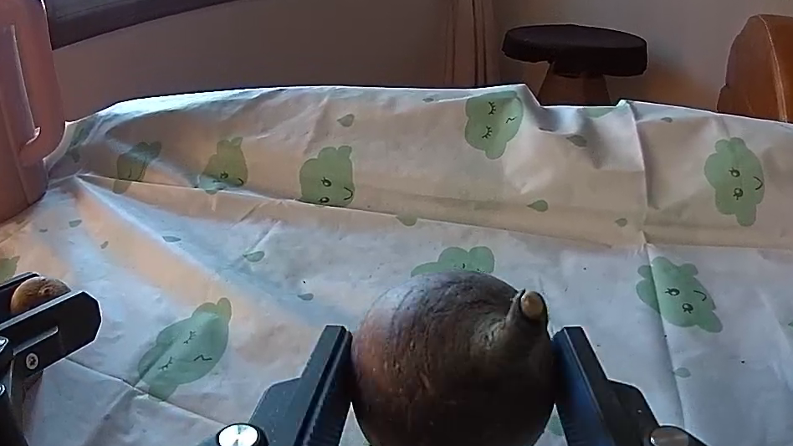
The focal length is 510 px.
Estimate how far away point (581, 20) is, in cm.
227.2
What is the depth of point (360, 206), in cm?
35.2
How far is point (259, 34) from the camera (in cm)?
142.5
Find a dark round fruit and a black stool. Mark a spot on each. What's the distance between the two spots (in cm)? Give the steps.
Dark round fruit: pixel (450, 355), depth ≈ 9.6 cm
Black stool: pixel (580, 53), depth ≈ 183.0 cm
Gap in the image plane ≈ 77.5 cm
Depth gap = 183.0 - 9.6 = 173.4 cm
Distance = √(gap in the image plane² + depth gap²) = √(77.5² + 173.4²) = 189.9 cm
